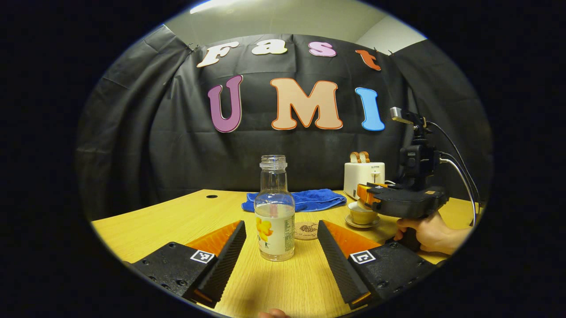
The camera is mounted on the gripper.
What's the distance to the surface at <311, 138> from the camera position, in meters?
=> 0.709 m
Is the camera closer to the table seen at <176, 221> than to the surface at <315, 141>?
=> yes
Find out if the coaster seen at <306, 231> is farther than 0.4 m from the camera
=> no
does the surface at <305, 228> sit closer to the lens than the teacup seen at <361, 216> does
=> no
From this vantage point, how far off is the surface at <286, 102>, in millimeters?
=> 685 mm
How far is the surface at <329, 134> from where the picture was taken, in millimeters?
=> 708 mm
